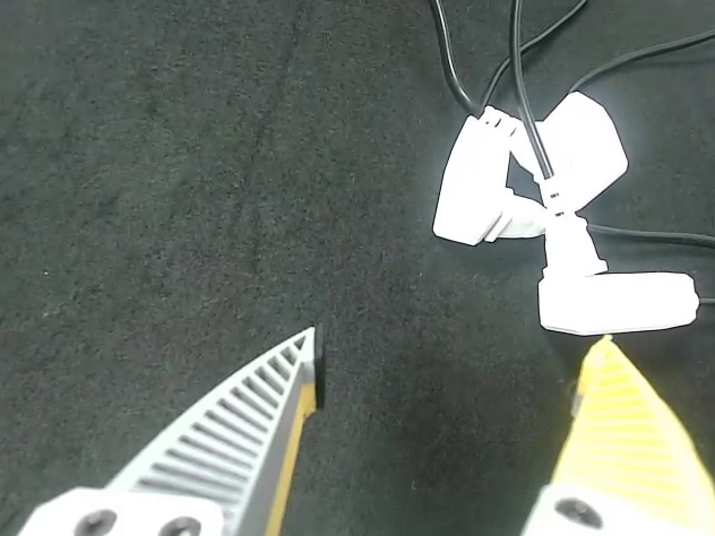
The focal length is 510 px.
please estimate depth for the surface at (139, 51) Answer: Estimated at 9.7 in.
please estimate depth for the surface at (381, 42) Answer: Estimated at 10.4 in.
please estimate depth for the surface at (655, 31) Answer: Estimated at 11.3 in.
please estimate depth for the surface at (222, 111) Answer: Estimated at 9.3 in.
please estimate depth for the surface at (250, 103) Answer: Estimated at 9.5 in.
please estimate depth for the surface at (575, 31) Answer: Estimated at 11.1 in.
